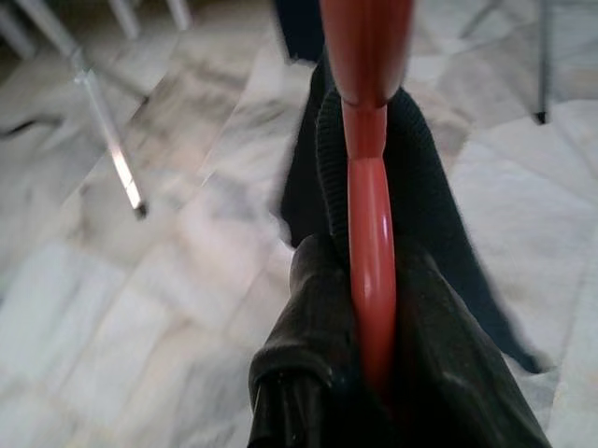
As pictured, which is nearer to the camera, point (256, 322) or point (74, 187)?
point (256, 322)

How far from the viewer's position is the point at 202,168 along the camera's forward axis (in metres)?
1.017

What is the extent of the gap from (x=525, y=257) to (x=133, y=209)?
0.931 metres

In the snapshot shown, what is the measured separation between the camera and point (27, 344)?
82.0 centimetres

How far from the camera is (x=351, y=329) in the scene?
2.34 inches

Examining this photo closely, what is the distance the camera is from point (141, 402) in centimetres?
73.0

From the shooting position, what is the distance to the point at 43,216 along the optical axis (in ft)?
3.247

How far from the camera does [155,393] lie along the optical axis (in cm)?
73.6

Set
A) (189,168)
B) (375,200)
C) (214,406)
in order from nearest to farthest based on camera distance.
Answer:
(375,200), (214,406), (189,168)

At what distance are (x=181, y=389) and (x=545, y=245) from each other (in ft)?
2.670

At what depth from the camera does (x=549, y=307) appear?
744 millimetres

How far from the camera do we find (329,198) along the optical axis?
0.083m

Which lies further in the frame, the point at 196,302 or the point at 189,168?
the point at 189,168

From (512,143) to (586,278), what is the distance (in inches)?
14.33

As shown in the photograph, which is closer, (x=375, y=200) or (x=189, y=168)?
(x=375, y=200)

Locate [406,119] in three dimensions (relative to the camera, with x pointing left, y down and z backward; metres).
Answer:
(-0.025, -0.022, -0.087)

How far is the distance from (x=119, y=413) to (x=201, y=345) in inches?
7.61

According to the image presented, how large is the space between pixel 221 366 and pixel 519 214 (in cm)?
72.7

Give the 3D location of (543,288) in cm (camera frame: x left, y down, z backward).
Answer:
(-50.1, 14.7, -76.5)

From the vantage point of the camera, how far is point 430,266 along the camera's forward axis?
0.071 metres

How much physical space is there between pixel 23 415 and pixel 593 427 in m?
1.052

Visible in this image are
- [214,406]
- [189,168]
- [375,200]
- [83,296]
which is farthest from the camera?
[189,168]

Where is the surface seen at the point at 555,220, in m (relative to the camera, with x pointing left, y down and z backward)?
(-0.574, 0.009, -0.836)
